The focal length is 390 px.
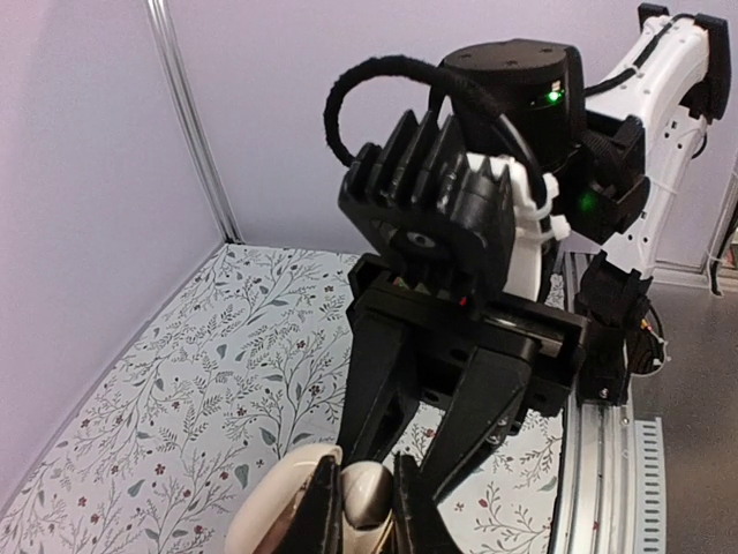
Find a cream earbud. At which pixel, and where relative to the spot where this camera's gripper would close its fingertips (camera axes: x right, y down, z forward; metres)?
(367, 494), offset (0.000, -0.005, -0.020)

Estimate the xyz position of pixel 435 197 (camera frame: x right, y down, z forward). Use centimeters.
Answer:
(1.3, -1.4, 7.2)

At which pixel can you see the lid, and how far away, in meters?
(266,515), 0.091 meters

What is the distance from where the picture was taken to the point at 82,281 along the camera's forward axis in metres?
0.555

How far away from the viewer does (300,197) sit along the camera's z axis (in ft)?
2.565

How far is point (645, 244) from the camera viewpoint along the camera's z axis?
0.348 meters

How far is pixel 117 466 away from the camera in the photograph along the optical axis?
0.432 m

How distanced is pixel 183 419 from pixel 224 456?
0.096 metres

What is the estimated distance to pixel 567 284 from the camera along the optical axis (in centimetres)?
59.0

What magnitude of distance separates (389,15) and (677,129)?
426 millimetres

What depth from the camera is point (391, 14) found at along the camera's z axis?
504 mm

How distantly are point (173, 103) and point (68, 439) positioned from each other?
2.184ft

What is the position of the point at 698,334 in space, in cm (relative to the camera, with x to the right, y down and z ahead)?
(50.9, 9.5, 44.8)

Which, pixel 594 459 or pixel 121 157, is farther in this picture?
pixel 121 157

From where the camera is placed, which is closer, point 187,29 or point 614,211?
point 614,211

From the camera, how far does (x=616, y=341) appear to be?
1.407ft

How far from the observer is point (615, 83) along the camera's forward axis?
23.1 centimetres

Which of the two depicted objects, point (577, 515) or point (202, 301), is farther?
point (202, 301)

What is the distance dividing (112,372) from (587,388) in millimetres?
741
